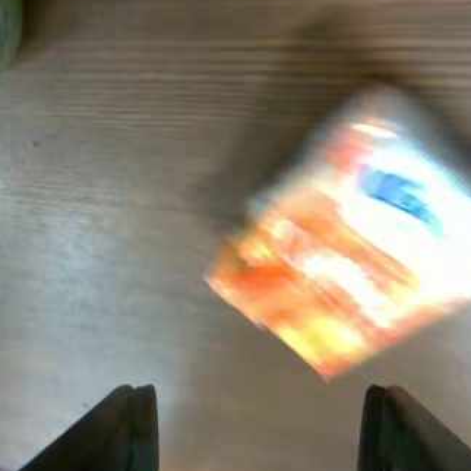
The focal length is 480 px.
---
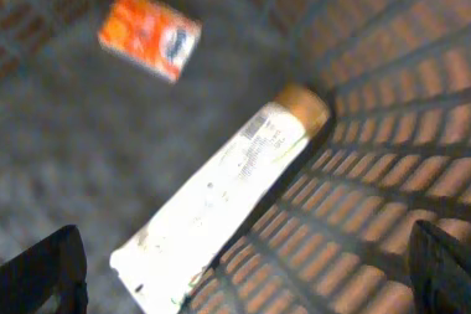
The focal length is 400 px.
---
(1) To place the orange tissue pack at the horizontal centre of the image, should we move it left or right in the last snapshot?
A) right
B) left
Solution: A
